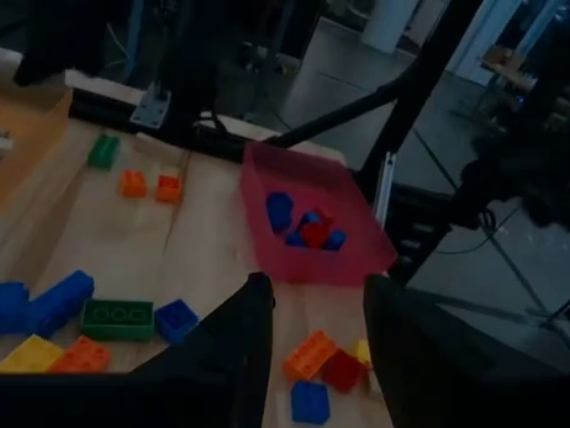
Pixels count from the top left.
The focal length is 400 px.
(1) First claim: the green brick @ x=103, y=156 is not nearer the camera than the green block @ x=116, y=320. Second claim: the green block @ x=116, y=320 is not nearer the camera than the green brick @ x=103, y=156. Which is mistaken, the second claim or the first claim?
Solution: The second claim
(2) Suppose the green block @ x=116, y=320 and the green brick @ x=103, y=156 were shifted, keeping their distances from the camera, so it looked straight through both. Which would be in front, the green brick @ x=103, y=156 or the green block @ x=116, y=320?
Solution: The green block
(3) Trimming the picture strip by strip from its bottom, does the green block @ x=116, y=320 survive longer than the green brick @ x=103, y=156?
Solution: No
